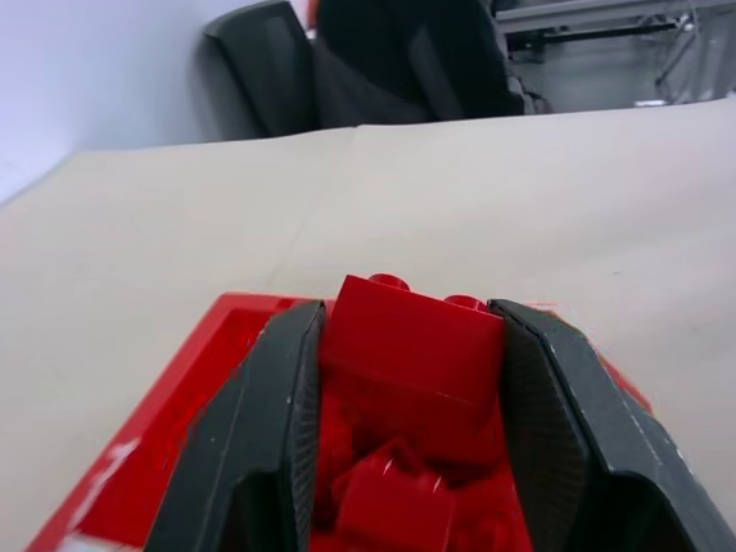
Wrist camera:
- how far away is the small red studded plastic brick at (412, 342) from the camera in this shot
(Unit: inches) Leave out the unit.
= 3
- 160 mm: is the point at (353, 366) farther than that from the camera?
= Nope.
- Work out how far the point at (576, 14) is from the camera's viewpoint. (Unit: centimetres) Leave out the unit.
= 109
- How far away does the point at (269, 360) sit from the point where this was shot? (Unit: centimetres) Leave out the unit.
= 7
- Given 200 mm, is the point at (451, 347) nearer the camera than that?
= Yep.
